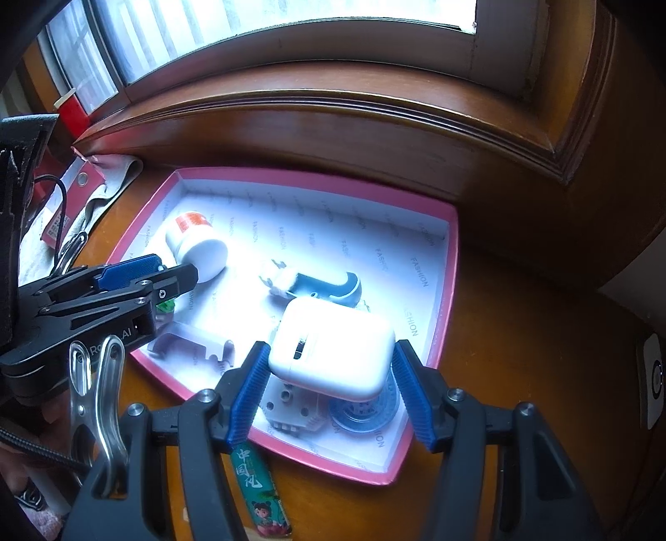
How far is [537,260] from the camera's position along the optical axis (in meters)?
0.15

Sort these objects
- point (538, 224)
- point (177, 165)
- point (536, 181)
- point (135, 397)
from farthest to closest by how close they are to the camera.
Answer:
point (177, 165) > point (135, 397) > point (538, 224) > point (536, 181)

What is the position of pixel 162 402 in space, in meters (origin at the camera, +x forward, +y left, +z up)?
(0.144, 0.128, -0.092)

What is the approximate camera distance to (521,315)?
14.7 cm

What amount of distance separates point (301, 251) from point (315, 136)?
0.279ft

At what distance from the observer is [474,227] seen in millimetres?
160

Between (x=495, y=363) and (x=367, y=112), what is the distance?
0.18m

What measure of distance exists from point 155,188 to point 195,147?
0.332 feet

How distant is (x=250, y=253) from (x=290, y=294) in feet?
0.20

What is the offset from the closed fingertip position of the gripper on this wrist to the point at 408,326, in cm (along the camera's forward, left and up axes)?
(2.4, -4.5, 0.7)

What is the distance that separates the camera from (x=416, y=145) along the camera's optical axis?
0.432ft

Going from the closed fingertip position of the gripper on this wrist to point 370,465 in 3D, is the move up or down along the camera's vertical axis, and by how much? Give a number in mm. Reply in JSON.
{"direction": "down", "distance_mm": 68}

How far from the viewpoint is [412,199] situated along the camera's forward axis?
167 mm

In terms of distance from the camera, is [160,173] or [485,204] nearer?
[485,204]

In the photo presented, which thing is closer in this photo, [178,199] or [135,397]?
[135,397]

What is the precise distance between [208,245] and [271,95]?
0.12m

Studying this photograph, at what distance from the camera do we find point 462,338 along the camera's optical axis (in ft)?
0.48

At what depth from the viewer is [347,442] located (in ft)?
0.41

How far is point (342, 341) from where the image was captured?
105 millimetres

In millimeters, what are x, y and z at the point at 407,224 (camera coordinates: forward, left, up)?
(185, -56, 42)

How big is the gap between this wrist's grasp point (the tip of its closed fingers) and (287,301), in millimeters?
56

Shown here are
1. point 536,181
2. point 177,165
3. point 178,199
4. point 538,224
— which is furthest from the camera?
point 177,165

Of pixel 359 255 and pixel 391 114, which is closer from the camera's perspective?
pixel 391 114

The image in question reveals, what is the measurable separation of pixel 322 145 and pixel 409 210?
79mm

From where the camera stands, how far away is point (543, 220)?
0.392 ft

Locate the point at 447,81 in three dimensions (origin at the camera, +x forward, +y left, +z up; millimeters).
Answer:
(137, -87, 151)

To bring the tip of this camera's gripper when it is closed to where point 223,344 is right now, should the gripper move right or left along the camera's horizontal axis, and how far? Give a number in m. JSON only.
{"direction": "left", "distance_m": 0.069}
